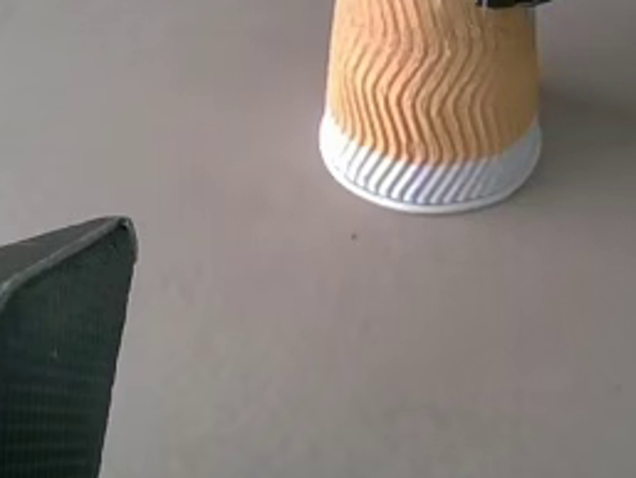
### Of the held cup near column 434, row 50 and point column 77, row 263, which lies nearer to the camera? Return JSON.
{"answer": "point column 77, row 263"}

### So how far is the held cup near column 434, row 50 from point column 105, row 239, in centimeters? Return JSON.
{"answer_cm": 18.5}

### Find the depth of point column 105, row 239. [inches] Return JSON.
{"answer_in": 3.6}

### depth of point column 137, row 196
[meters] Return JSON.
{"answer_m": 0.311}

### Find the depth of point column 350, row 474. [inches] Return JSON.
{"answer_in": 9.7}

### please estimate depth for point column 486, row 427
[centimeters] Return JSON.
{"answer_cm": 25.2}

